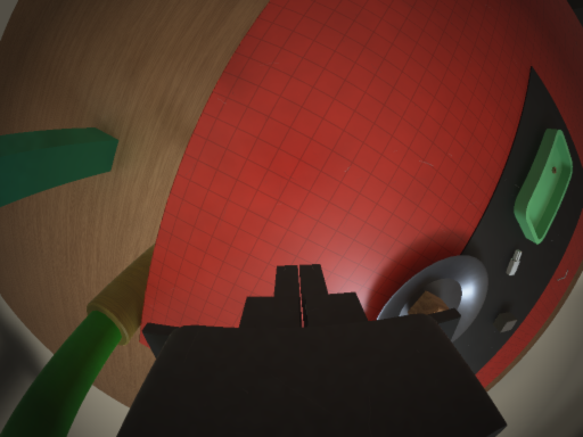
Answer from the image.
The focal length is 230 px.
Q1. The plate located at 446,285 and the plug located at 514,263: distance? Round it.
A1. 6 in.

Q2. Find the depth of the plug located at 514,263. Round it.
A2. 9 in.

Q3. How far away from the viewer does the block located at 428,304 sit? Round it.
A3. 9 in.

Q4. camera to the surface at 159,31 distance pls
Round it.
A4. 32 in.

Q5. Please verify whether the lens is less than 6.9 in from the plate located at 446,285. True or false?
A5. False.

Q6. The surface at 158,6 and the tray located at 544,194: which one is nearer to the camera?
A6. The tray located at 544,194.

